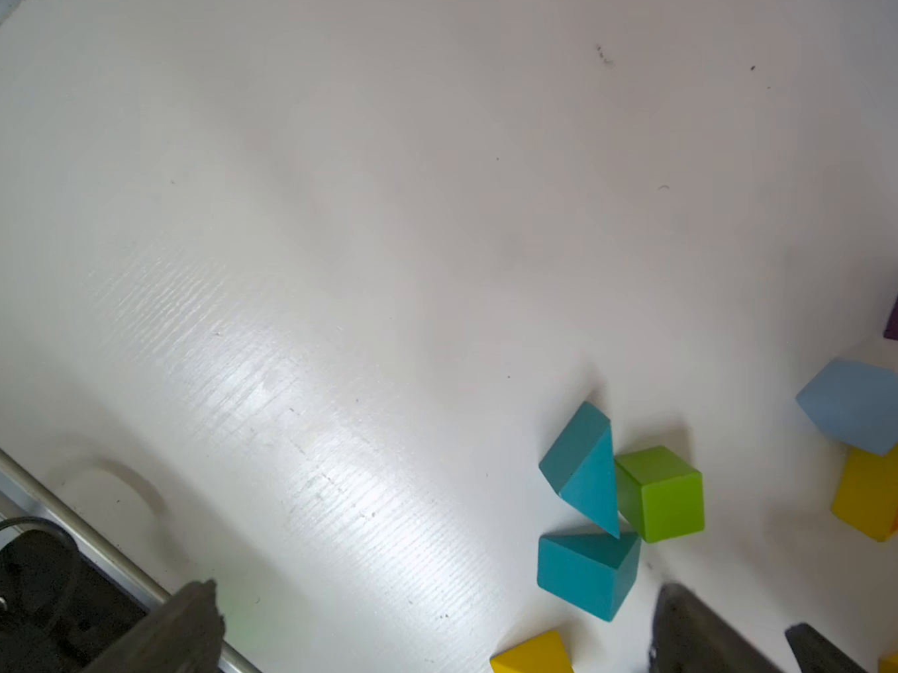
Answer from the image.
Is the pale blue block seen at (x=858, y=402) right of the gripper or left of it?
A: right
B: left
A

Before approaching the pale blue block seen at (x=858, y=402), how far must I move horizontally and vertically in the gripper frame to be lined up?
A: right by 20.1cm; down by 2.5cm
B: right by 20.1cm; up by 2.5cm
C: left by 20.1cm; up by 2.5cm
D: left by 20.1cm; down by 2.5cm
A

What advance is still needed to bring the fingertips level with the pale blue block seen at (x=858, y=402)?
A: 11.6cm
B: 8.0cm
A

